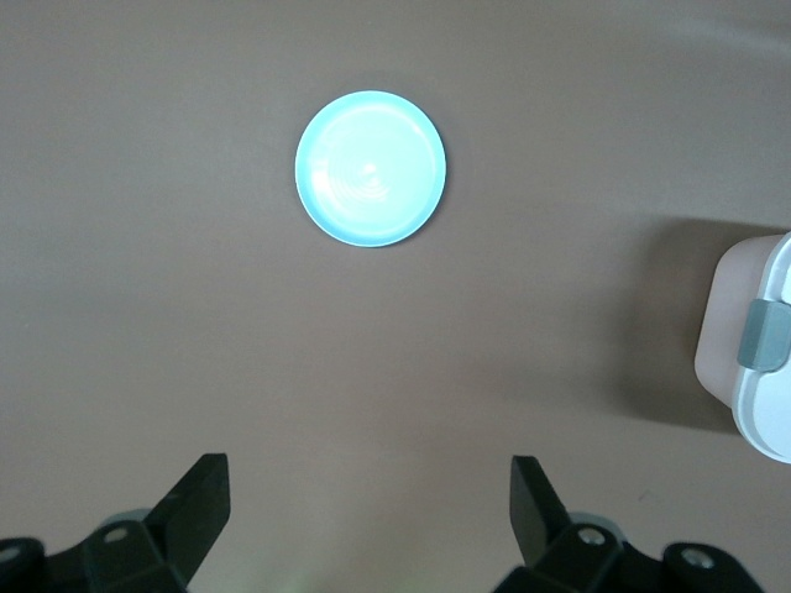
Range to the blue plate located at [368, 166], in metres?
0.59m from the camera.
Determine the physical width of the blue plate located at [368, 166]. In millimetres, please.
I'd estimate 184mm.
